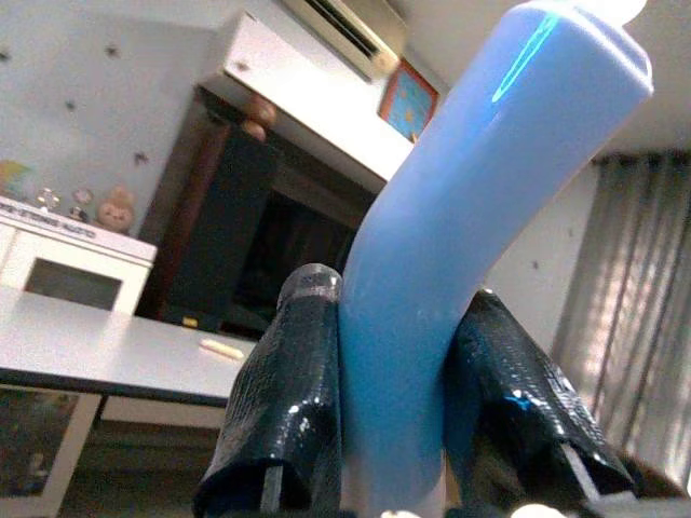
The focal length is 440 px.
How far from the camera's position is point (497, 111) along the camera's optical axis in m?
0.062

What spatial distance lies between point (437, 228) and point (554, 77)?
0.087 ft

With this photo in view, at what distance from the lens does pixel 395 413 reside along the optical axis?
7.2cm

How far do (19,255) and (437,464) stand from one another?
1.204m

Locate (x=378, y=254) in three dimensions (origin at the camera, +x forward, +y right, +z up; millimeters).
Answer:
(67, 5, 0)

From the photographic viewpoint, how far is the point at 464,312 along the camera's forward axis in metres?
0.072

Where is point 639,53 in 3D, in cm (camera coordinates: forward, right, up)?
(7.7, 5.2, 3.5)

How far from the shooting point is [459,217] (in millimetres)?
64

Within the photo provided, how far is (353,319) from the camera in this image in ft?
0.234

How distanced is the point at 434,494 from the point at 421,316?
36mm

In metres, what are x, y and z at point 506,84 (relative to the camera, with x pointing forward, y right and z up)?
(0.062, 0.023, 0.024)

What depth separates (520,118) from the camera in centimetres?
6.2

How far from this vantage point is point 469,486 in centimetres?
6.1

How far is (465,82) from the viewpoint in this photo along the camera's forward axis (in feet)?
0.220

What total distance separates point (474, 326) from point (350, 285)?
0.021m

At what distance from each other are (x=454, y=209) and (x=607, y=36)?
32 millimetres

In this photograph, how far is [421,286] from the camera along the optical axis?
0.220 ft
